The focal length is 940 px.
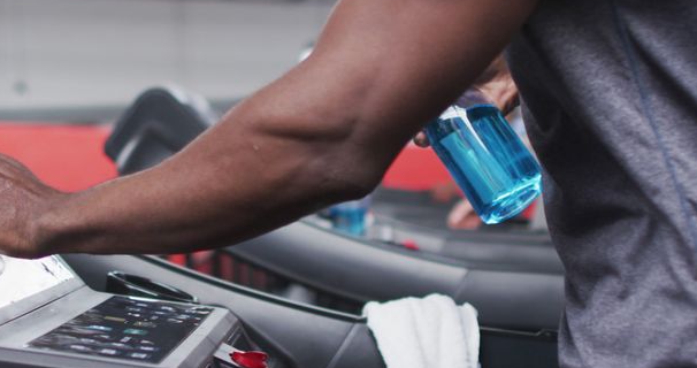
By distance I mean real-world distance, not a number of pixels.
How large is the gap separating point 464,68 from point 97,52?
49.5ft

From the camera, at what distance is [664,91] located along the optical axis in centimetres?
61

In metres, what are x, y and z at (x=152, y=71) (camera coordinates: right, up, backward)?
(-3.17, 1.81, -14.98)

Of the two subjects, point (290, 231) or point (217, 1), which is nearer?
point (290, 231)

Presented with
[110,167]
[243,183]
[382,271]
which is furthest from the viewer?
[110,167]

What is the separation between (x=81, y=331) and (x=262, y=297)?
34 centimetres

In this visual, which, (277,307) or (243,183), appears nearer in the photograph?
(243,183)

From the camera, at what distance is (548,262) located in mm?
2146

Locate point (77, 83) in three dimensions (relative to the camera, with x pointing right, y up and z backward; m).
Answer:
(-4.34, 1.61, -14.84)

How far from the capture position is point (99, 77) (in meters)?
14.8

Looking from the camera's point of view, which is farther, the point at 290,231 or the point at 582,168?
the point at 290,231

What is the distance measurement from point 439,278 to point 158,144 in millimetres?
660

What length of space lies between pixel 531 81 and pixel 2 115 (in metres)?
11.4

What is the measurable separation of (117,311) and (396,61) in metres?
0.45

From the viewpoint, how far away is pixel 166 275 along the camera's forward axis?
3.87 ft

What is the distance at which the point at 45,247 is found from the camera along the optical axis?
0.68 metres

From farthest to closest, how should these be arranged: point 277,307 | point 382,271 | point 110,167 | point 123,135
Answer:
point 110,167 > point 123,135 > point 382,271 > point 277,307

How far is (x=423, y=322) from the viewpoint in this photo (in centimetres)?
100

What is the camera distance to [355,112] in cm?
57

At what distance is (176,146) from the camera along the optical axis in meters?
1.80

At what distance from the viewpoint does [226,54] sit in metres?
15.2

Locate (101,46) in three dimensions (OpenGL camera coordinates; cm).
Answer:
(-399, 222, -1493)

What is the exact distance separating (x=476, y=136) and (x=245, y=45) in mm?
14376
